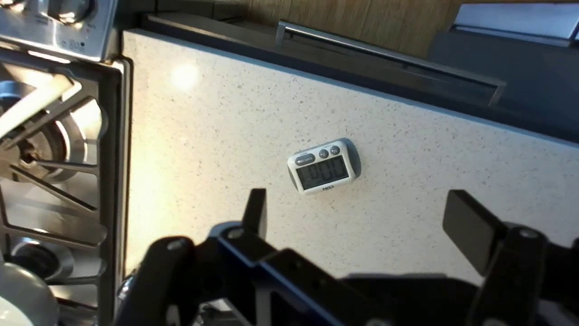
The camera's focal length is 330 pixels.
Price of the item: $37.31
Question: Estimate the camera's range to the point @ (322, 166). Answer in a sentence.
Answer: The depth is 43.4 cm.

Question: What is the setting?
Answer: A kitchen countertop beside a stove

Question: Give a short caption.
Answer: A small digital timer rests on a speckled kitchen counter next to a gas stove.

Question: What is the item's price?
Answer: $37.31

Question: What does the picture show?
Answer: A black gripper is above a pale speckled counter holding a small white digital timer, with a gas stovetop on the left.

